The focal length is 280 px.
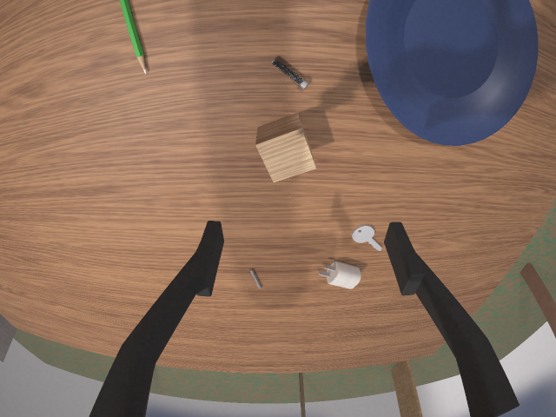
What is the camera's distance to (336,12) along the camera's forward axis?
0.17m

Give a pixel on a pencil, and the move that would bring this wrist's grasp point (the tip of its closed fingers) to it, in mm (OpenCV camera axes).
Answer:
(133, 33), offset (-126, -148, 32)

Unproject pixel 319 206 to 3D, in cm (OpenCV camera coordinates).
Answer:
(4.2, -0.2, 28.4)

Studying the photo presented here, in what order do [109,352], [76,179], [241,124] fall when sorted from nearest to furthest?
[241,124], [76,179], [109,352]

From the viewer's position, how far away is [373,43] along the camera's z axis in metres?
0.17

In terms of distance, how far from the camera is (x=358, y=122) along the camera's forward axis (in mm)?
227

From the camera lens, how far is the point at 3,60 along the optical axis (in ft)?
0.51

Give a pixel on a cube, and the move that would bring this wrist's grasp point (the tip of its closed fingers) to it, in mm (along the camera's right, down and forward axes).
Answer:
(284, 148), offset (-9, -57, 70)

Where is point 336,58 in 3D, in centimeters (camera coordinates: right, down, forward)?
(4.6, -11.7, 19.3)

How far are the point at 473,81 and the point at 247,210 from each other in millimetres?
259

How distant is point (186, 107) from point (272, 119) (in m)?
0.07

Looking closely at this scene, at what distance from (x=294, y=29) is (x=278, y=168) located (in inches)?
4.30

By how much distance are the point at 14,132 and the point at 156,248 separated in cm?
23.3

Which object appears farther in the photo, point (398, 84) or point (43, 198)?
point (43, 198)

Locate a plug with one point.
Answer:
(341, 274)

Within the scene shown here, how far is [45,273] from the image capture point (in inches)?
14.42

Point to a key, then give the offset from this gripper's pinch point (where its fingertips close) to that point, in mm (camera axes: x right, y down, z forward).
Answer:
(365, 235), offset (86, 20, 174)

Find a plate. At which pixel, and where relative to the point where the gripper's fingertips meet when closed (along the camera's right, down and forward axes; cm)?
(452, 63), offset (13.7, -13.6, 5.1)

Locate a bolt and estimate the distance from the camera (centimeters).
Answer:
(290, 74), 19.5 centimeters

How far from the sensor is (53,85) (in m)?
0.19

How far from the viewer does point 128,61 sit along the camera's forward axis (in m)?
0.18

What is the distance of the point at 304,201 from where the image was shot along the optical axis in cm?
27.9

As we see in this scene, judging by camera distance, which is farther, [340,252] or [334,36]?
[340,252]
